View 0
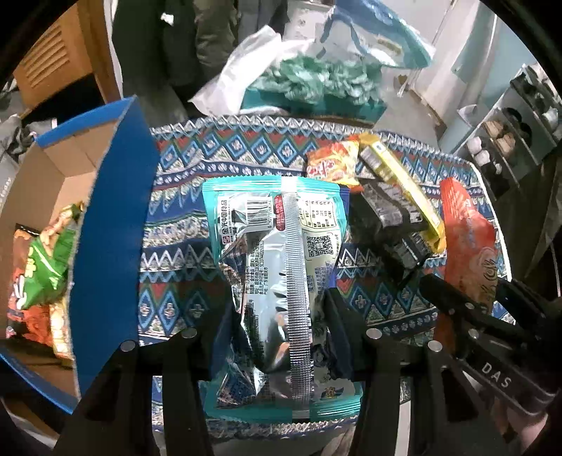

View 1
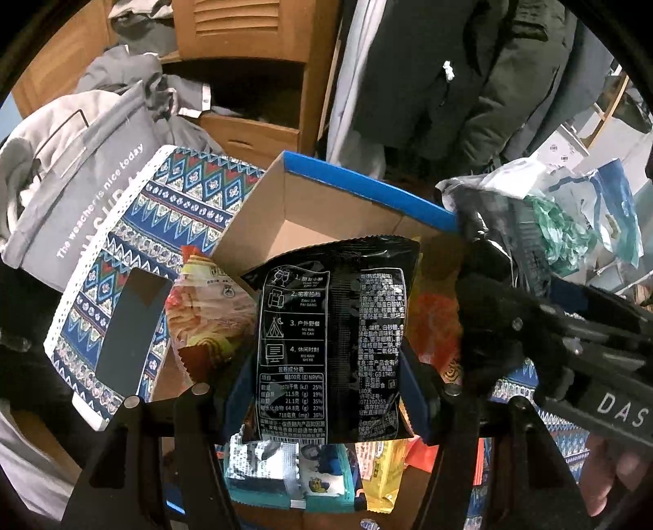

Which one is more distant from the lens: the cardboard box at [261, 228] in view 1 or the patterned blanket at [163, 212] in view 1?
patterned blanket
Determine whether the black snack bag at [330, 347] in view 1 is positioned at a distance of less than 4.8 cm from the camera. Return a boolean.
False
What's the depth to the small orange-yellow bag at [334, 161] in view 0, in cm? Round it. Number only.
22
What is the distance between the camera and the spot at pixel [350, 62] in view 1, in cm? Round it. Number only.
37
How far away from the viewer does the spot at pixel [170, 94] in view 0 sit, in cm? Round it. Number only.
54
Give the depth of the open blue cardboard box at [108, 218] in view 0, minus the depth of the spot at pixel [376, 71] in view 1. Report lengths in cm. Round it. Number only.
-18
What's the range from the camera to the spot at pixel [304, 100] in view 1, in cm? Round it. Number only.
50
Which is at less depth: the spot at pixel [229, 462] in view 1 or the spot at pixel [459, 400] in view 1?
spot at pixel [459, 400] in view 1
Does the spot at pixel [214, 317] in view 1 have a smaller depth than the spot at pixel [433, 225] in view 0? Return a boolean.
True
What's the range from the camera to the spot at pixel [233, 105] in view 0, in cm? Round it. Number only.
36
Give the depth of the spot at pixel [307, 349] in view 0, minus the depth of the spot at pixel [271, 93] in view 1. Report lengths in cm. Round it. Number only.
-48
